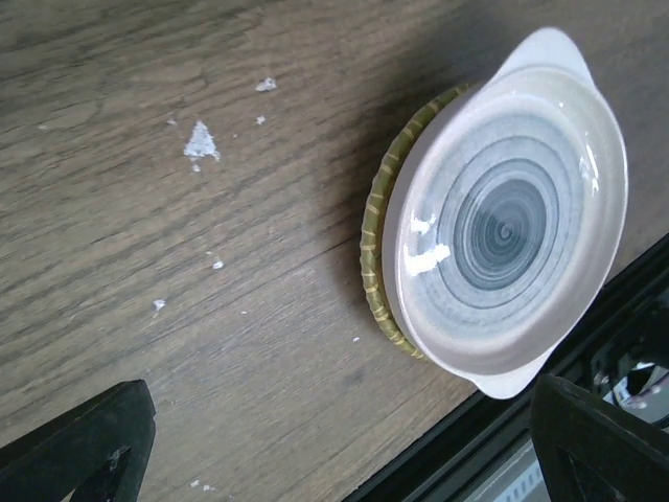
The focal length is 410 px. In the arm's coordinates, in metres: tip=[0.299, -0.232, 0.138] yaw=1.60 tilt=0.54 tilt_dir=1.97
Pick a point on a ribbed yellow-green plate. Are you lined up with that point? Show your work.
Ribbed yellow-green plate: at (378, 224)
Spot straight below the gripper: (214, 270)
Error right in the picture ≈ 0.081 m
Error up in the picture ≈ 0.019 m
Picture right, in the arm's axes = (cos(yaw), sin(yaw)) = (cos(1.60), sin(1.60)) = (-0.029, 1.000)
Picture up, in the arm's axes = (-sin(yaw), cos(yaw)) = (-1.000, -0.029)
Move = error right * picture right + error up * picture up = 0.081 * (-0.029, 1.000) + 0.019 * (-1.000, -0.029) = (-0.021, 0.080) m
Goal = tip + move = (0.299, -0.232) + (-0.021, 0.080) = (0.278, -0.152) m
Distance to move = sqrt((-0.021)^2 + 0.080^2) = 0.083 m
Lined up (within 0.02 m)? 0.083 >= 0.02, so no
